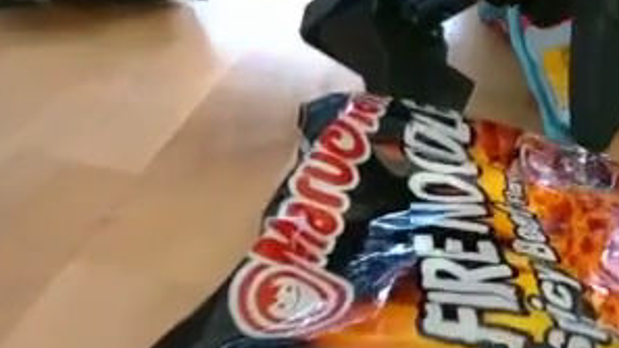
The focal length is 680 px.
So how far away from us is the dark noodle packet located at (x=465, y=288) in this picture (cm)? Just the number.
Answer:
12.9
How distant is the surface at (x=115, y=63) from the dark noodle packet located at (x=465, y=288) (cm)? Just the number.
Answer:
25.2
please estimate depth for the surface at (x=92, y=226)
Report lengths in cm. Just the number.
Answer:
24.7
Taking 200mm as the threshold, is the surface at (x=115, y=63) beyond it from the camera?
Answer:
yes
